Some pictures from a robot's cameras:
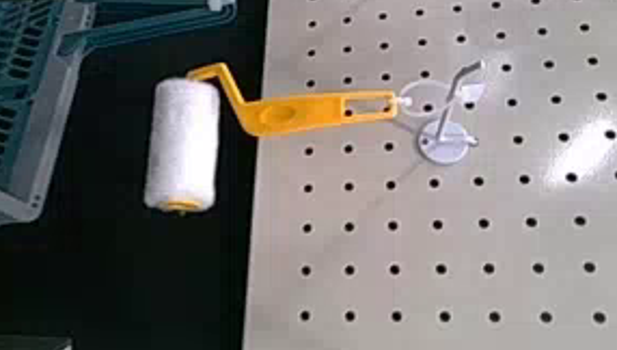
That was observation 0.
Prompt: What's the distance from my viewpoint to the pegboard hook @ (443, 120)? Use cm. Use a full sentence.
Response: Looking through the camera, the pegboard hook @ (443, 120) is about 28.3 cm away.

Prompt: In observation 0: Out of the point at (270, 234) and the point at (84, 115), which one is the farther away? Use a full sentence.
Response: When the point at (270, 234) and the point at (84, 115) are compared by camera distance, the farther is the point at (84, 115).

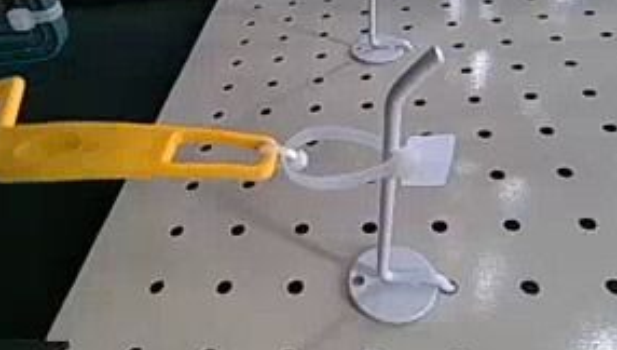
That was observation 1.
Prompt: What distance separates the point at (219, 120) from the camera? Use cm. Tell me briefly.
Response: The point at (219, 120) sits 26.5 cm from the camera.

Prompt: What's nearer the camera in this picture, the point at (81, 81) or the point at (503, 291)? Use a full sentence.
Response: Between the point at (81, 81) and the point at (503, 291), the one closer to the camera is the point at (503, 291).

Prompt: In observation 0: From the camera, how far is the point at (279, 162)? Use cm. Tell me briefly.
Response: The depth at the point at (279, 162) is 33.6 cm.

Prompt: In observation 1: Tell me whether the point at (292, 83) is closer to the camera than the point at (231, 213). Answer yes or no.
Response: No.

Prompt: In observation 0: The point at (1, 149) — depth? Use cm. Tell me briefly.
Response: The point at (1, 149) is at a depth of 28.6 cm.

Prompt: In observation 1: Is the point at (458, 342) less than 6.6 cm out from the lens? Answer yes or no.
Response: No.

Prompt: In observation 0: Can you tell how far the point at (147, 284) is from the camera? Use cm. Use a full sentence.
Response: The camera sees the point at (147, 284) at a depth of 33.8 cm.

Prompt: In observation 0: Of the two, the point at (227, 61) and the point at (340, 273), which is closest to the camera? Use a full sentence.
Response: Depth-wise, of the point at (227, 61) and the point at (340, 273), the nearer is the point at (340, 273).

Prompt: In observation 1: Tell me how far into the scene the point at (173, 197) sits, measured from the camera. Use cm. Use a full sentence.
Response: By my estimate, the point at (173, 197) is 22.3 cm from the camera.

